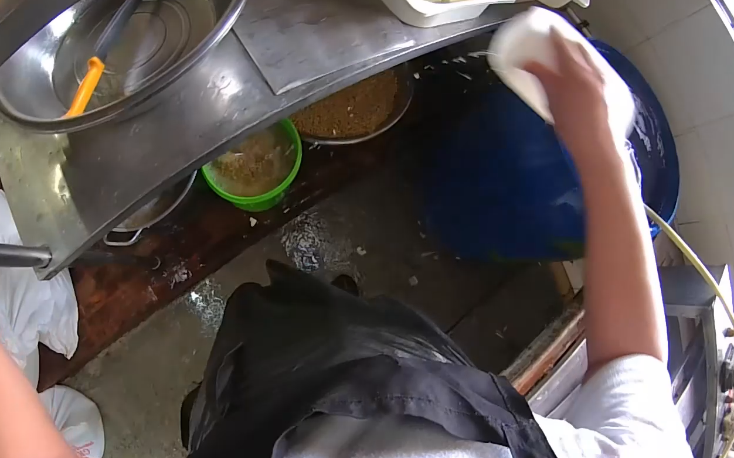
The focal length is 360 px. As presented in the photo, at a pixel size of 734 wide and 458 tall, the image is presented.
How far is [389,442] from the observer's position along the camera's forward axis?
0.629 feet

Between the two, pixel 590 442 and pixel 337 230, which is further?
pixel 337 230

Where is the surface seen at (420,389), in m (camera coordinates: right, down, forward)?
(0.032, 0.089, 0.187)

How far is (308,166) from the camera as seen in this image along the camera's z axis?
1353mm

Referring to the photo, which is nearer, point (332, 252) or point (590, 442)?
point (590, 442)

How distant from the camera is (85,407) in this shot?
3.430ft

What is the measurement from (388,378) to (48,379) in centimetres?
153.9

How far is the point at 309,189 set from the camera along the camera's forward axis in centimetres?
135.4

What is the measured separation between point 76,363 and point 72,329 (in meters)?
0.14

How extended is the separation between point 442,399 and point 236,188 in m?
0.91

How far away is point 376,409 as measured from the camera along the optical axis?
167 mm

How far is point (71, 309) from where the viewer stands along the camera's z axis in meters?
0.99

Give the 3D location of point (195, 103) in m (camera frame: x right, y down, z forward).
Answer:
(-0.293, -0.233, 0.563)

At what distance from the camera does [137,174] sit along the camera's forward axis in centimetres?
51.9

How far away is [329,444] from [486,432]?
99 millimetres

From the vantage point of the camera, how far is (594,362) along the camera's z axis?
33.6cm

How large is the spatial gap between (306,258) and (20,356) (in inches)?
45.86

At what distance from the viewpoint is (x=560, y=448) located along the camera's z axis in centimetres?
17.5

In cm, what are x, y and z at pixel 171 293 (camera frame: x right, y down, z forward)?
(-72.1, 22.5, 118.2)

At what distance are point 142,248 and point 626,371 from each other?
51.98 inches
